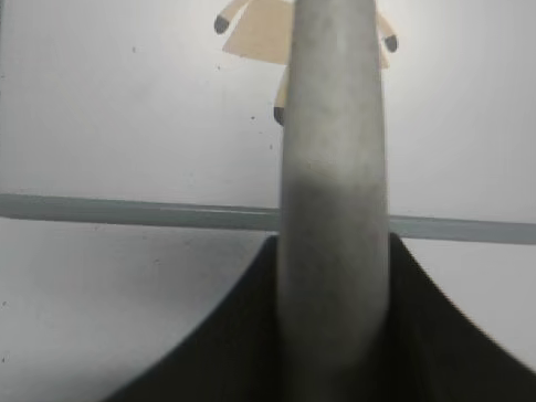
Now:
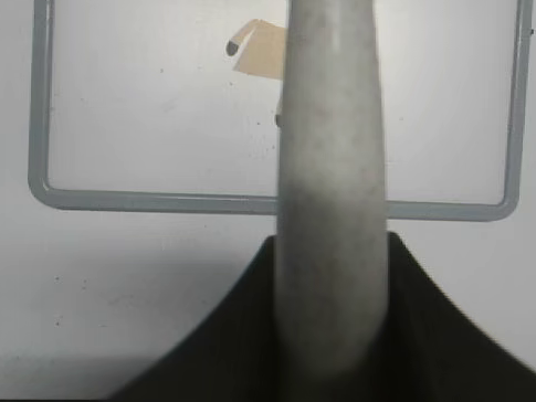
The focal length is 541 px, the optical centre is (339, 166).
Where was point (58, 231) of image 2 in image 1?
[4, 244]
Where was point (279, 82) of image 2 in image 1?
[279, 67]
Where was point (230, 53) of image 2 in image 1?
[219, 30]
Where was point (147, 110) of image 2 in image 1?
[115, 99]
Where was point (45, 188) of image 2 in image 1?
out of view
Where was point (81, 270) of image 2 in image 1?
[31, 292]
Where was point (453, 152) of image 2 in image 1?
[491, 159]
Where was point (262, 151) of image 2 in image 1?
[256, 152]
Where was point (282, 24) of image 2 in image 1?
out of view
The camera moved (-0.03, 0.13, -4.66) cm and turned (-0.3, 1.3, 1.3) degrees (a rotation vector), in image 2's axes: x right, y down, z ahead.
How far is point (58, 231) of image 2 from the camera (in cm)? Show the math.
Same point in image 1: (4, 244)
Lens distortion: small
Corrected for the turn = (4, 244) rotated by (0.3, -1.3, -1.3) degrees = (-11, 250)
Parallax in x = -11 - 58 = -69 px
Pixels from centre = -11 - 339 = -350 px
Depth = (focal length * move right - pixels from centre * move ahead) / parallax = (541 * (-0.03) - (-350) * (-4.66)) / (-69) = (-16.23 - 1631) / (-69) = -1647.23 / (-69) = 23.9 cm
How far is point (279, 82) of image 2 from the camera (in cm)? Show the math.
Same point in image 1: (279, 67)
Lens distortion: small
Corrected for the turn = (279, 67) rotated by (0.3, -1.3, -1.3) degrees = (264, 65)
Parallax in y = 65 - 82 = -17 px
Pixels from centre = 65 - 166 = -101 px
Depth = (focal length * move down - pixels from centre * move ahead) / parallax = (541 * 0.13 - (-101) * (-4.66)) / (-17) = (70.33 - 470.66) / (-17) = -400.33 / (-17) = 23.5 cm
